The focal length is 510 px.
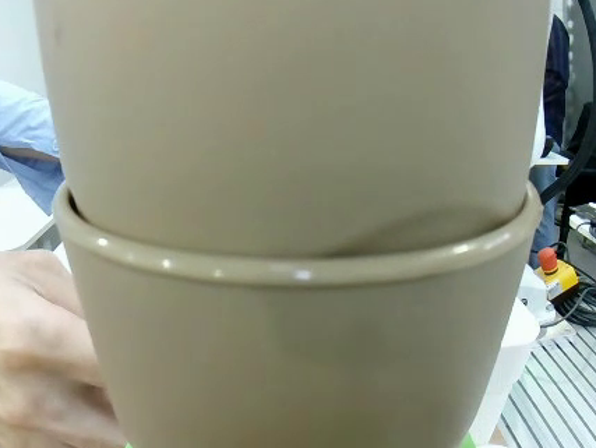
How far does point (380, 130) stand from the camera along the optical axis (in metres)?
0.050

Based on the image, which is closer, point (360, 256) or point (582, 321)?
point (360, 256)

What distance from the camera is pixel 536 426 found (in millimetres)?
615

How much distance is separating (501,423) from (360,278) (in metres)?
0.691

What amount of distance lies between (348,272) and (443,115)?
0.020 meters

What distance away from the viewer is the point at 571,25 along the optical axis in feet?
10.356

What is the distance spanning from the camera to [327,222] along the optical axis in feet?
0.175

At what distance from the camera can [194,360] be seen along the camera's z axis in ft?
0.196

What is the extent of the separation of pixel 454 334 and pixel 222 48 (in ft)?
0.145

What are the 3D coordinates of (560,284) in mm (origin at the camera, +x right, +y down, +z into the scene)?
(513, 107, 893)

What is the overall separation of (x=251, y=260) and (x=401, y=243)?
0.017 meters

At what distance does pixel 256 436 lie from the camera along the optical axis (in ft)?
0.211

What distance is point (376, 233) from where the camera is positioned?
0.055m

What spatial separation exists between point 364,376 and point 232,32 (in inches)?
1.67

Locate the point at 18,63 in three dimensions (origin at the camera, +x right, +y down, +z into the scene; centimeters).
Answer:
(-151.6, -92.2, 241.2)

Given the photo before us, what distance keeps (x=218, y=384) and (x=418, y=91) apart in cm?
4.2

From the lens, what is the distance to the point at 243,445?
6.6cm

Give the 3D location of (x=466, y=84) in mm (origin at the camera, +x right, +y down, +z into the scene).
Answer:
(18, -15, 51)

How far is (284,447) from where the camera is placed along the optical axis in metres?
0.065

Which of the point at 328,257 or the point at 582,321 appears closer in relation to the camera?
the point at 328,257
